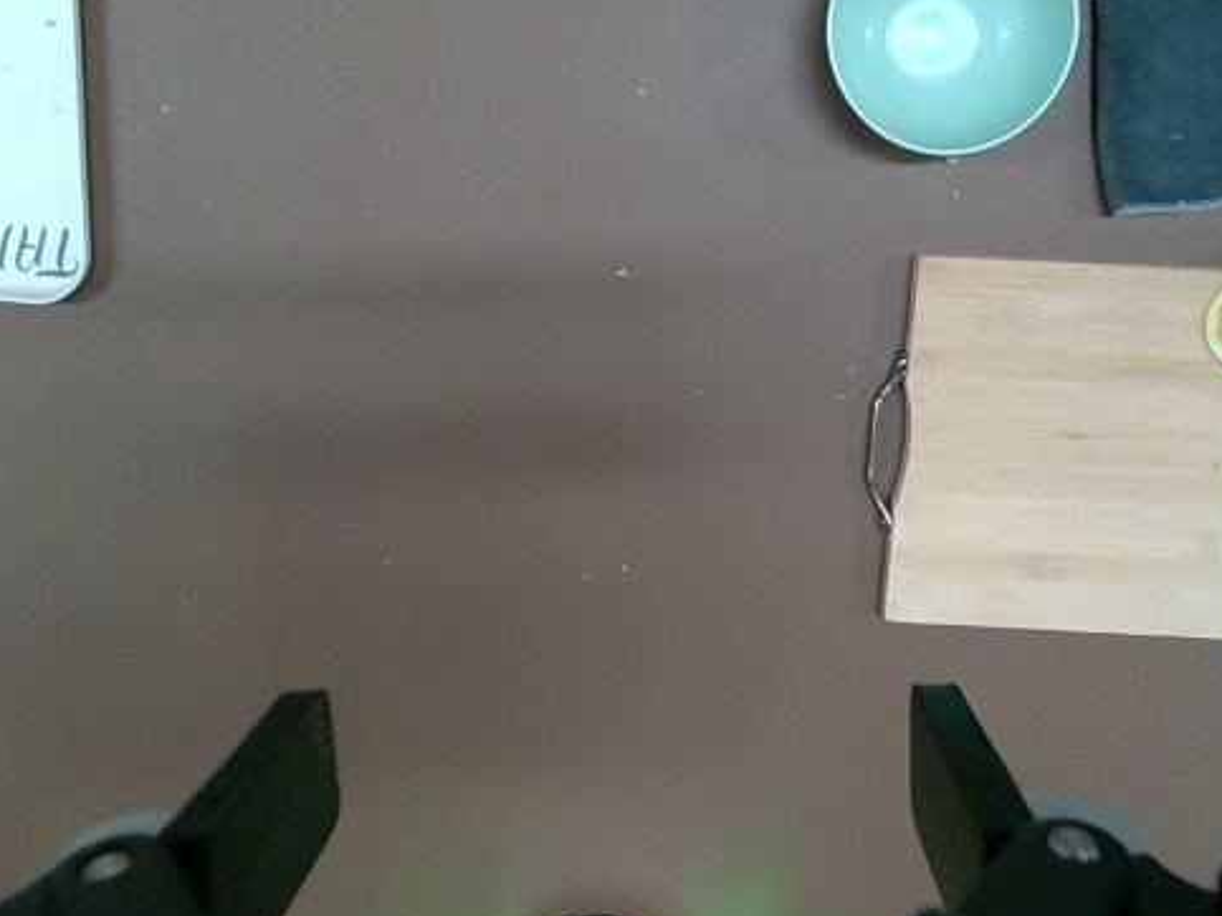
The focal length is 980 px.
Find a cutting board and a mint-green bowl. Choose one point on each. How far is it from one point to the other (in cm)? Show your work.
Cutting board: at (1091, 487), depth ~ 61.1 cm
Mint-green bowl: at (955, 13), depth ~ 55.4 cm
Difference across the image ~ 29.5 cm
Depth difference = 61.1 - 55.4 = 5.7 cm
Distance = sqrt(difference across the image**2 + depth difference**2) = sqrt(29.5**2 + 5.7**2) = 30.0 cm
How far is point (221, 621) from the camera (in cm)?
65.3
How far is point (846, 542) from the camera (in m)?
0.630
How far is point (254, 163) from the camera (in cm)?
59.0
